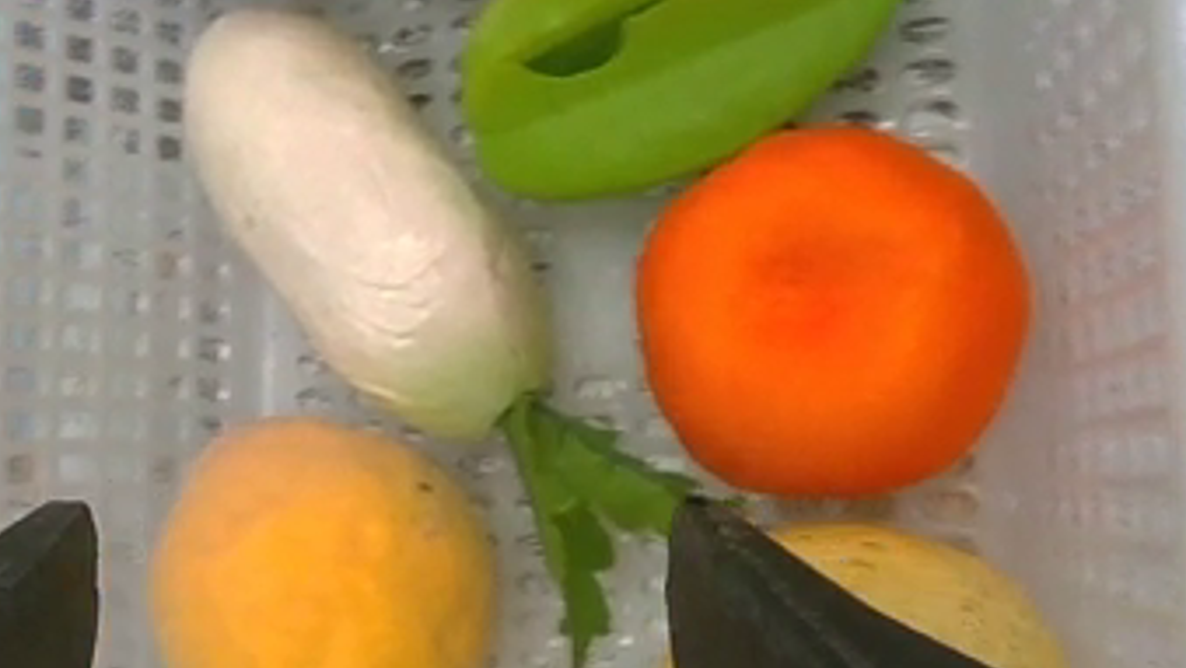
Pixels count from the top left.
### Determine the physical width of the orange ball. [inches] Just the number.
2.8

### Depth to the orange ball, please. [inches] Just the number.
9.9

